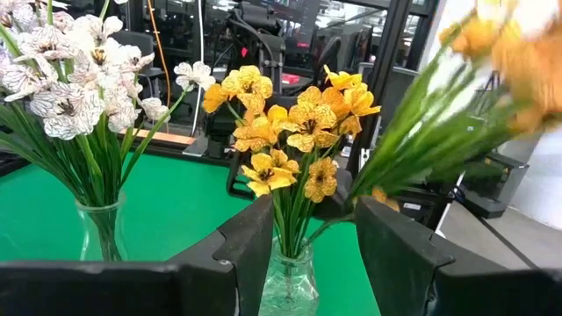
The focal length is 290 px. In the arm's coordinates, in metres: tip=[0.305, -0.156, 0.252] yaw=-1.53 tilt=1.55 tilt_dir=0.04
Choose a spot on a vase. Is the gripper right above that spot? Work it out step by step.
Vase: at (104, 248)
Spot straight below the gripper: below the picture
Gap right in the picture ≈ -0.179 m
Gap up in the picture ≈ 0.163 m
Picture right, in the arm's axes = (cos(yaw), sin(yaw)) = (cos(-1.53), sin(-1.53)) = (0.041, -0.999)
Picture up, in the arm's axes = (-sin(yaw), cos(yaw)) = (0.999, 0.041)
Move = gap right × picture right + gap up × picture up = -0.179 × (0.041, -0.999) + 0.163 × (0.999, 0.041) = (0.155, 0.186) m
Goal = tip + move = (0.305, -0.156) + (0.155, 0.186) = (0.460, 0.030) m
Length of the move = √(0.155² + 0.186²) = 0.242 m
Lined up (within 0.02 m)? 0.242 ≥ 0.02, so no
